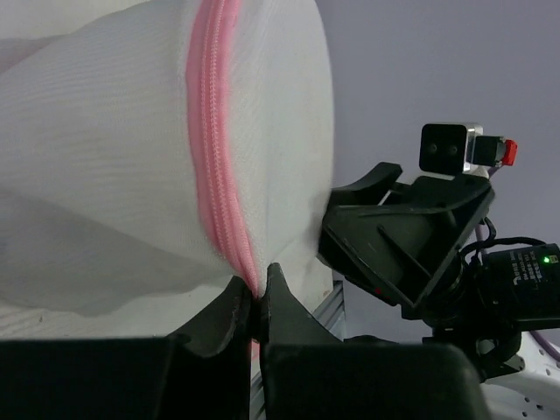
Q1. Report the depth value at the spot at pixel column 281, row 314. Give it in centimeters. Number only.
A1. 9.1

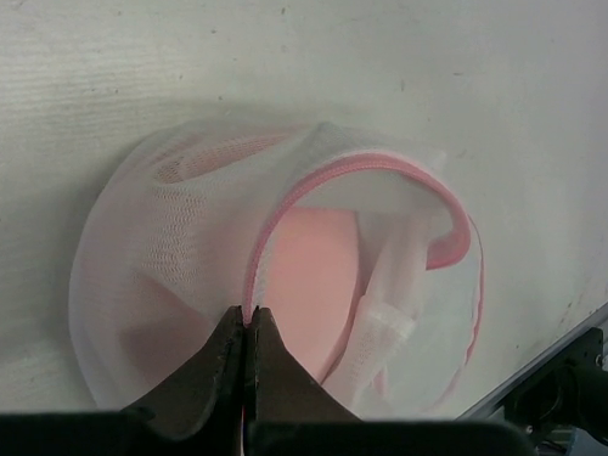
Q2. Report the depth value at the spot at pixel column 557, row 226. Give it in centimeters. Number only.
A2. 47.7

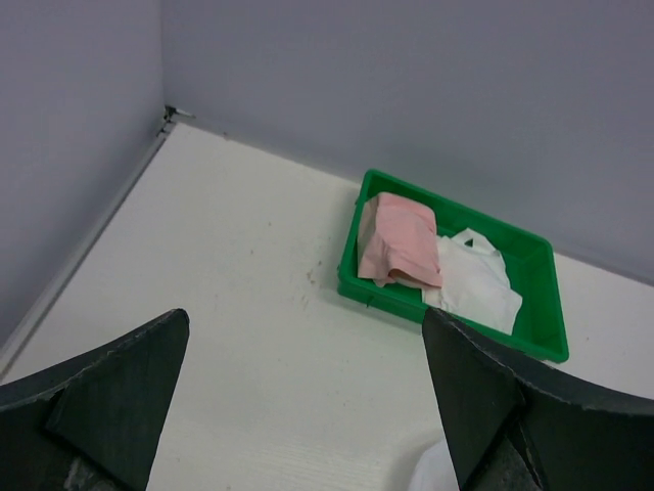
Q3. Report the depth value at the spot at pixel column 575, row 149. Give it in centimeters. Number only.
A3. 67.9

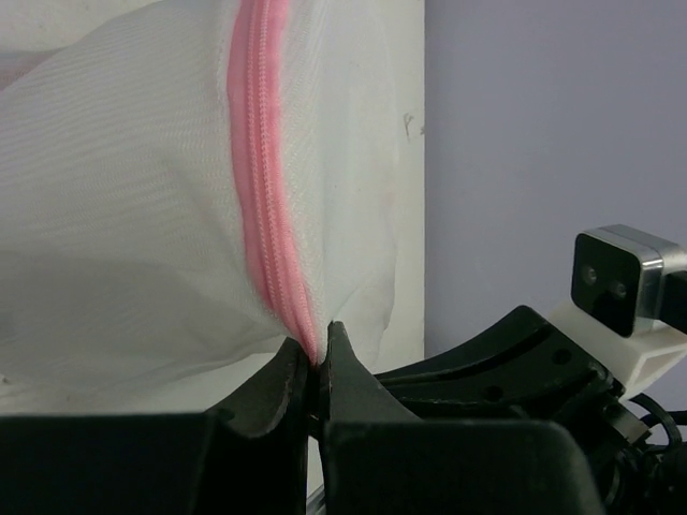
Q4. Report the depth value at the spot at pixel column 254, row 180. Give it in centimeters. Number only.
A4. 10.4

